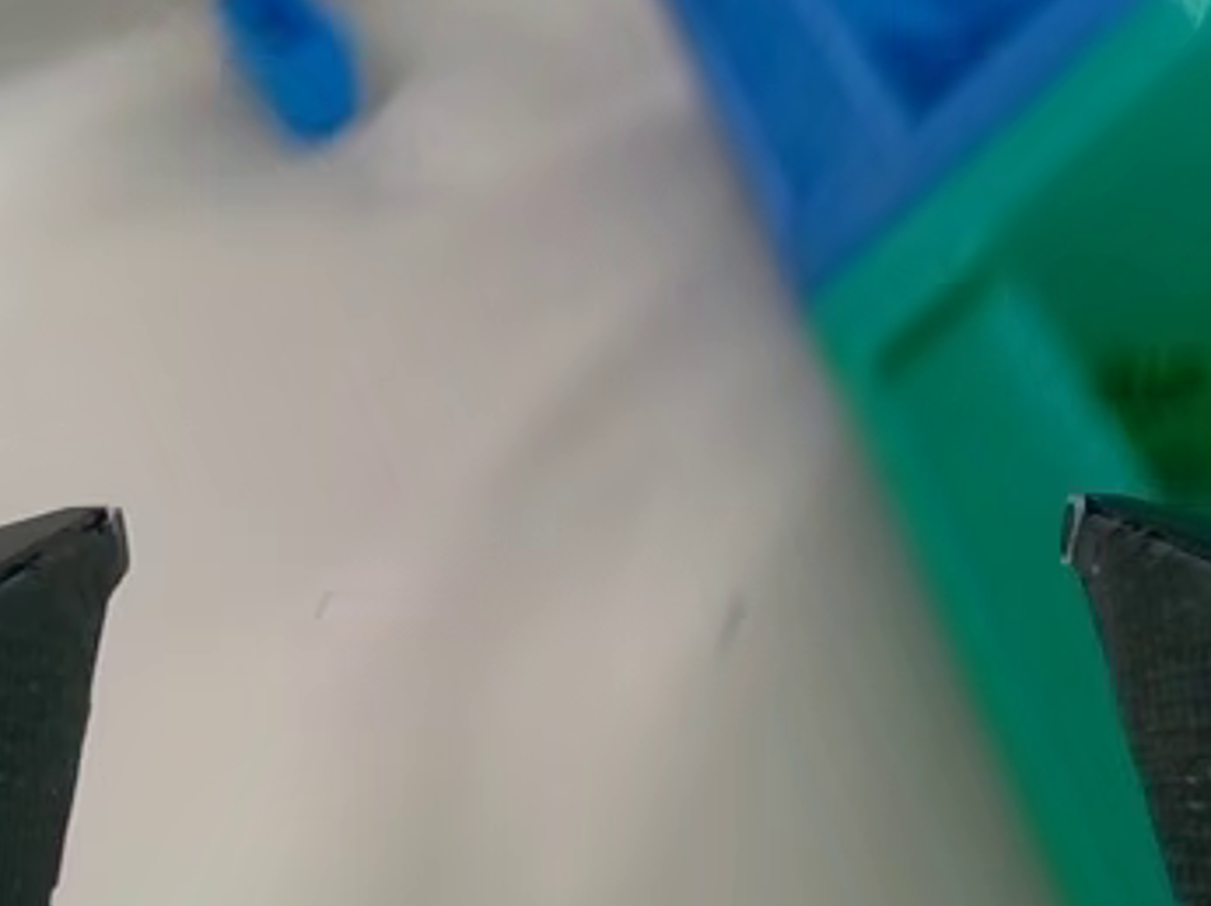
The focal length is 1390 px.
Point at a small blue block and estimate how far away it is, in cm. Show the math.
Location: (288, 33)
Edge pixels: (250, 80), (341, 16)
Apparent size = √((341 − 250)² + (80 − 16)²) = 111 px
Actual size ≈ 2.2 cm
Distance = focal length × actual size ÷ apparent size = 1390 × 2.2 ÷ 111 = 27.5 cm
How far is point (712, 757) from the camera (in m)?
0.193
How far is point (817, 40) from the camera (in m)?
0.225
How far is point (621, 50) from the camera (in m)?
0.312
